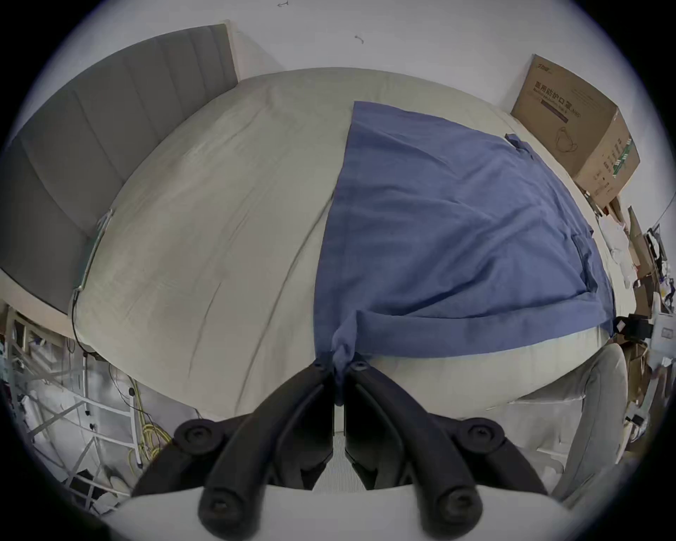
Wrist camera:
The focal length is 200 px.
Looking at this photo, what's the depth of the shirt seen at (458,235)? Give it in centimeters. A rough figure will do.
17 cm
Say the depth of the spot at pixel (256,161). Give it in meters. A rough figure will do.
0.23 m
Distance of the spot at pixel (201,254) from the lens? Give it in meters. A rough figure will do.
0.17 m
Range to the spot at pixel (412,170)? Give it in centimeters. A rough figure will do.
22 cm
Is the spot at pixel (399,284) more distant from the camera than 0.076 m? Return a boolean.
true
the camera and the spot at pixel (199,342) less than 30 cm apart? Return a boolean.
true
